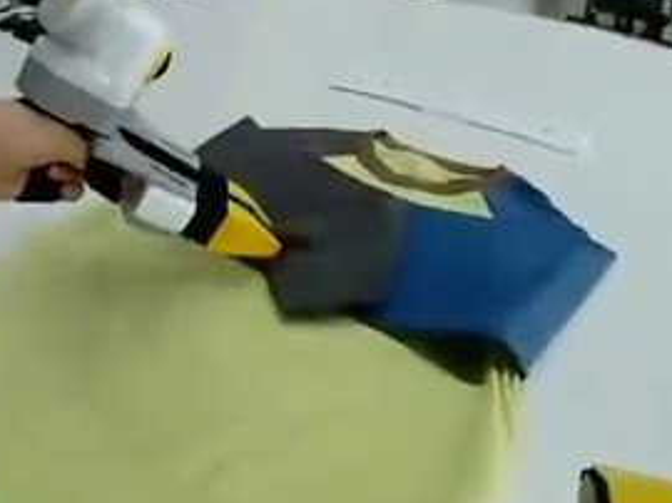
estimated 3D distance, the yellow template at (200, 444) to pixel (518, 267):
0.217 m
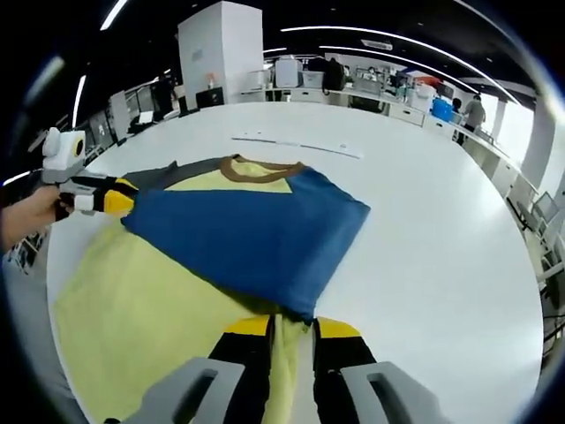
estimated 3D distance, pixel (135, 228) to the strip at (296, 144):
0.317 m
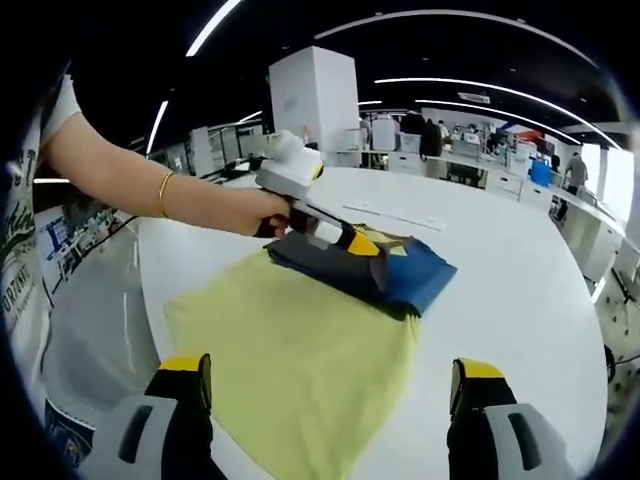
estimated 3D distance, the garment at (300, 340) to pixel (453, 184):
0.927 m
